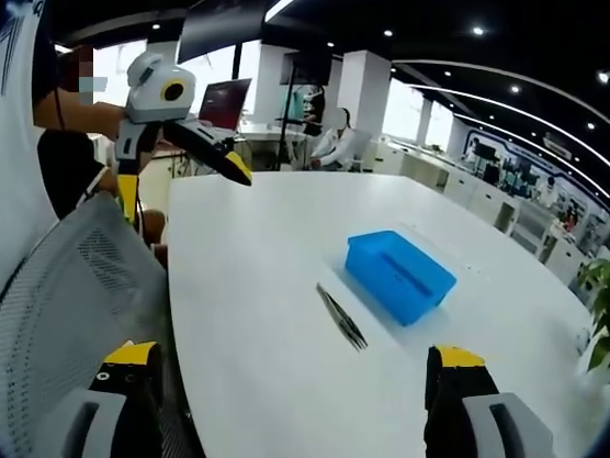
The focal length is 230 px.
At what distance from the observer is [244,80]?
0.764m

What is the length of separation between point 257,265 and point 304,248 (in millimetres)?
100

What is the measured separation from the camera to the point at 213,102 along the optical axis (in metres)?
0.832

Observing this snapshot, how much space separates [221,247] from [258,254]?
0.069m

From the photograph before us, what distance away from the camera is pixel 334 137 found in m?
2.355

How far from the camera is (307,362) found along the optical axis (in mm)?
224

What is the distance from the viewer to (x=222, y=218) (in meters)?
0.488

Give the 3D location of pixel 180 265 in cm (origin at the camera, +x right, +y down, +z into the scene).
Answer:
(-19.9, 5.6, 33.0)

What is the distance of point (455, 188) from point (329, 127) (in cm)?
162.6

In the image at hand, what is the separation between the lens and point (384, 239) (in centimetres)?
43.0

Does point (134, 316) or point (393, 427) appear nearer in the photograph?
point (393, 427)

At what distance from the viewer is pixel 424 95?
475.1 cm

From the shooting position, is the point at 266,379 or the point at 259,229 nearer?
the point at 266,379

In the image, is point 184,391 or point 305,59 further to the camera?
point 305,59

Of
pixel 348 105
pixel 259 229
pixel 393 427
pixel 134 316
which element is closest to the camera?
pixel 393 427

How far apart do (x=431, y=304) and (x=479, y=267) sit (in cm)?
34.7

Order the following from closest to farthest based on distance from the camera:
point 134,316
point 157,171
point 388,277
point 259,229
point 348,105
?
point 134,316 < point 388,277 < point 259,229 < point 157,171 < point 348,105

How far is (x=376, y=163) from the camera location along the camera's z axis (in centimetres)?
363.9

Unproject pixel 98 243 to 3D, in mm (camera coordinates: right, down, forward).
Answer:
(-250, 12, 197)

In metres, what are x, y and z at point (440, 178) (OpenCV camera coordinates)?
(2.181, -0.843, 3.228)

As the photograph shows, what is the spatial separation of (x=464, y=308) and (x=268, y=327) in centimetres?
34.6

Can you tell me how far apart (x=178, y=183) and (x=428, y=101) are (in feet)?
21.249

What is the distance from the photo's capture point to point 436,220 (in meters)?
0.695
